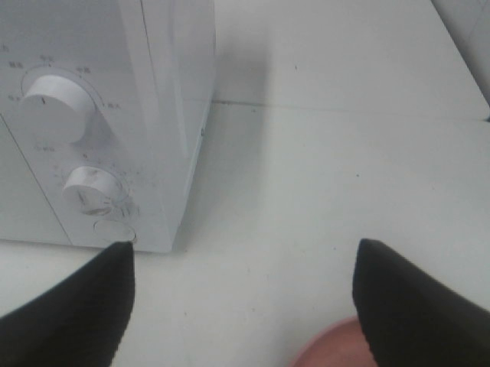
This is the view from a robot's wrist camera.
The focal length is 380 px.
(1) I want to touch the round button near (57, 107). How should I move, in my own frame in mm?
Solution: 103 millimetres to the left, 27 millimetres up and 115 millimetres forward to reach the round button near (57, 107).
